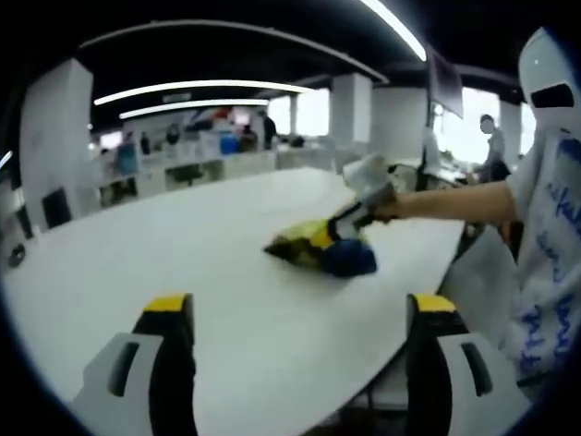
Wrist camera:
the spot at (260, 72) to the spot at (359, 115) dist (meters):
2.9
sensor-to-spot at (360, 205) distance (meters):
0.3
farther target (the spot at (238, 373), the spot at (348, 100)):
spot at (348, 100)
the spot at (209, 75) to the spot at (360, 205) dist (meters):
5.6
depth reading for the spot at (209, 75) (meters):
3.9
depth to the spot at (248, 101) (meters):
6.7
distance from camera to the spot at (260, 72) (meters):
4.2
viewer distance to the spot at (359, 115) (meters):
4.1
